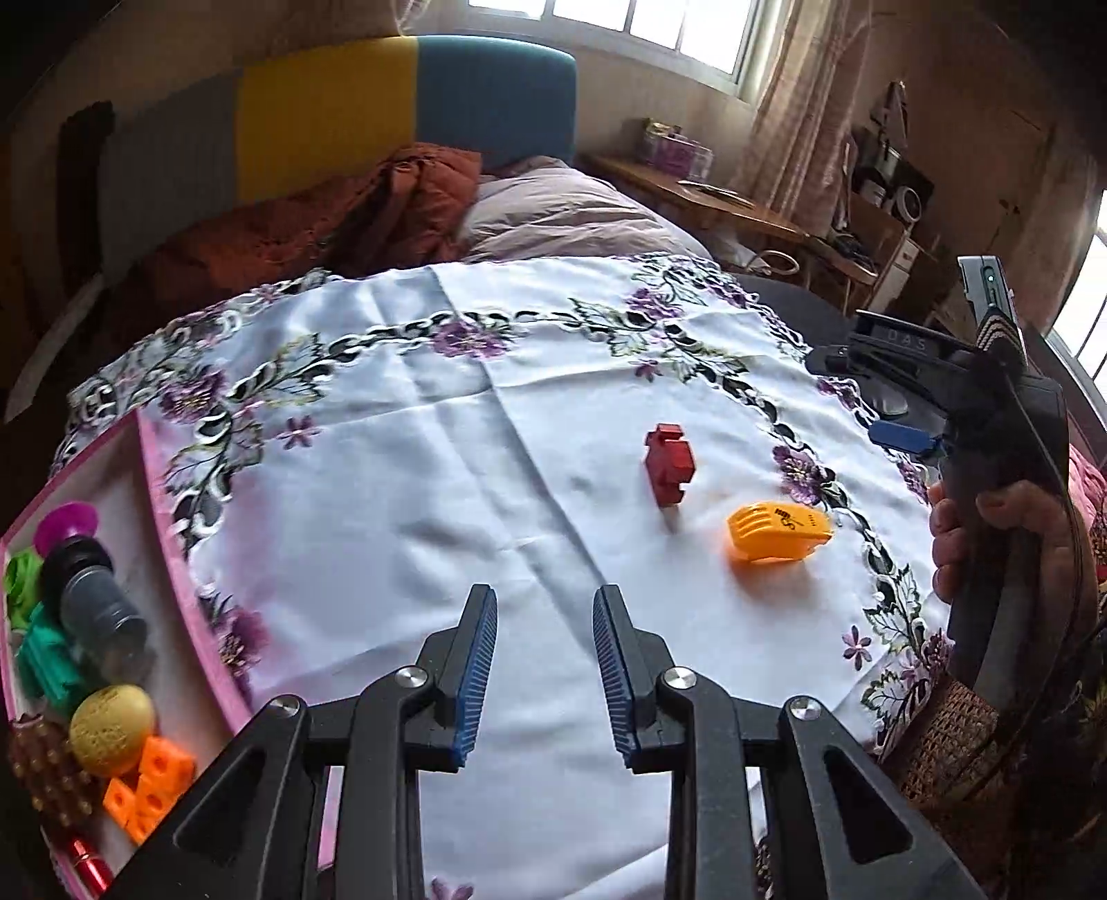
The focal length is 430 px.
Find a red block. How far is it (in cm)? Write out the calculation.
Location: (668, 466)
Edges: (659, 423), (680, 502)
Apparent size = √((680 − 659)² + (502 − 423)²) = 82 px
Actual size ≈ 4.9 cm
Depth = focal length × actual size ÷ apparent size = 430 × 4.9 ÷ 82 = 25.7 cm
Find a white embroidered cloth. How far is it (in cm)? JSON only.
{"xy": [443, 444], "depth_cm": 25.0}
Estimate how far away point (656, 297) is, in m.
0.426
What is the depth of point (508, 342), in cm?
32.6
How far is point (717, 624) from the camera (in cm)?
20.3
